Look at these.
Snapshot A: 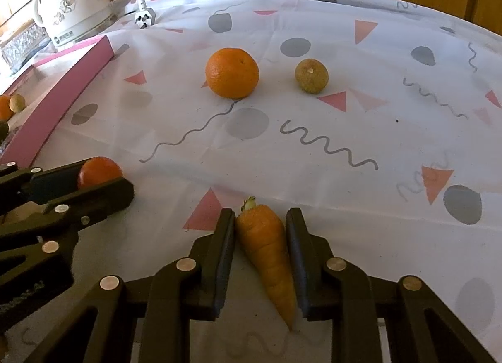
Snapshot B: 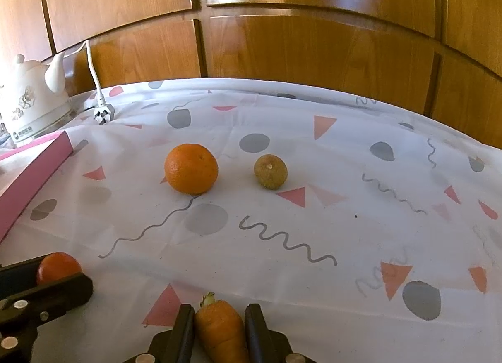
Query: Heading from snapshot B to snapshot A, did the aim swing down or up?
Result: Down
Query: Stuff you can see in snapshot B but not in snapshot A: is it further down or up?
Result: Up
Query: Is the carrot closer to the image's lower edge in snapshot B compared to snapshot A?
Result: Yes
